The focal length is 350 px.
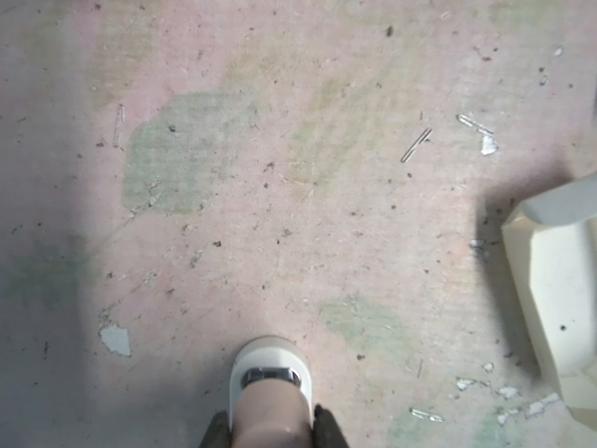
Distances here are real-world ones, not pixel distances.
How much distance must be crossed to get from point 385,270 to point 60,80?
119 millimetres

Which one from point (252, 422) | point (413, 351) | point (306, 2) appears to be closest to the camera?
point (252, 422)

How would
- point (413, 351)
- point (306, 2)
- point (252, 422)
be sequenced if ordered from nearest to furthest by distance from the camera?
1. point (252, 422)
2. point (306, 2)
3. point (413, 351)

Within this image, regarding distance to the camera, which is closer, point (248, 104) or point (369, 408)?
point (248, 104)

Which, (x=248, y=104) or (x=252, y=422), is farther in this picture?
(x=248, y=104)

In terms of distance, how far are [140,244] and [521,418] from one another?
0.148 metres

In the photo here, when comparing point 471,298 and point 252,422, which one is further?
point 471,298

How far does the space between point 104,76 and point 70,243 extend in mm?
52

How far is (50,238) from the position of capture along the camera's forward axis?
0.111m

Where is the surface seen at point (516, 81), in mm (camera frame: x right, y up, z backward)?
(67, 41, -115)

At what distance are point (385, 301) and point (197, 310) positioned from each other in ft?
0.213

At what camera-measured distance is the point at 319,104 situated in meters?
0.111

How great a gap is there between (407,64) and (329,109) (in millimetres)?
27

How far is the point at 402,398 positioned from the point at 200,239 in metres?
0.089

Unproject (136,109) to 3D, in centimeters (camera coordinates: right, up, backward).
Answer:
(-5.2, 3.4, -10.7)

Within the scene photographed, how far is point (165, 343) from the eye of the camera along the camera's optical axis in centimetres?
12.0

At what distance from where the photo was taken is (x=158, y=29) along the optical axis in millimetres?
104

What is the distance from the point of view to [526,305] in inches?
4.77

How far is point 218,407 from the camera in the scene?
12.5 centimetres

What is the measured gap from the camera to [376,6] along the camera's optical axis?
0.355 feet

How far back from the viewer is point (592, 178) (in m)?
0.109

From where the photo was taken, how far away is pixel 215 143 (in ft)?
0.363

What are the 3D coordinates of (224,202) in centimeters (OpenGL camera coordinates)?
(-2.5, 0.6, -11.4)
